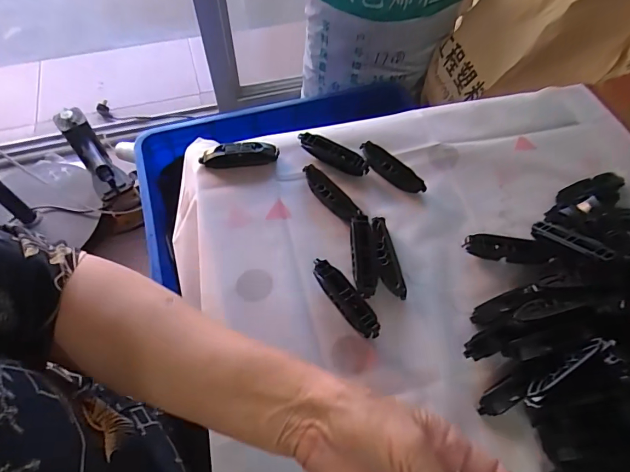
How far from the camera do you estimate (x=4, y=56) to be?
4.812 ft

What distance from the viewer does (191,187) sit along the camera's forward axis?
1.417 feet

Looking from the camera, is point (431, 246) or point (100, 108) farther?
point (100, 108)

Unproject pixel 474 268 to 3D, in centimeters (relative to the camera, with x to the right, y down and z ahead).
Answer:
(15.0, 3.1, 38.8)

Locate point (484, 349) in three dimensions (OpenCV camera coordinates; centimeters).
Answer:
(13.5, 9.0, 32.8)

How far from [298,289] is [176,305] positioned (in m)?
0.115

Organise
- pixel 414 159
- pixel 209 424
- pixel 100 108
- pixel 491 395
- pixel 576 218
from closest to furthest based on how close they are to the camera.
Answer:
pixel 209 424 → pixel 491 395 → pixel 576 218 → pixel 414 159 → pixel 100 108

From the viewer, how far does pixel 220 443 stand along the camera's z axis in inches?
12.76

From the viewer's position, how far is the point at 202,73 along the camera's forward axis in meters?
1.319

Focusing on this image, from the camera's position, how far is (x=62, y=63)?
1380 mm

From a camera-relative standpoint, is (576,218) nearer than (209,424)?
No

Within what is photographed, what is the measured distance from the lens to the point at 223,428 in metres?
0.270

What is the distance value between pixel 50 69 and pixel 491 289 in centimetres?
156.1

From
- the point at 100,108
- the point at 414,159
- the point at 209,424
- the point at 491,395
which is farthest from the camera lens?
the point at 100,108

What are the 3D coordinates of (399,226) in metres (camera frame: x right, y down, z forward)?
(0.082, -0.009, 0.401)

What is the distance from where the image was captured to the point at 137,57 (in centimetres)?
139.5

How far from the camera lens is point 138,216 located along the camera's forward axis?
102.5 cm

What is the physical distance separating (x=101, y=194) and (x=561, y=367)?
974 mm

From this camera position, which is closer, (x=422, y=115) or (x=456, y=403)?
(x=456, y=403)

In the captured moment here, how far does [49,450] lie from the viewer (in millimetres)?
226

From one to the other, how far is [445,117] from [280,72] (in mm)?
1244

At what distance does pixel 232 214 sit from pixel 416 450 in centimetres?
26.5

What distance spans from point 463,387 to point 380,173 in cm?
21.5
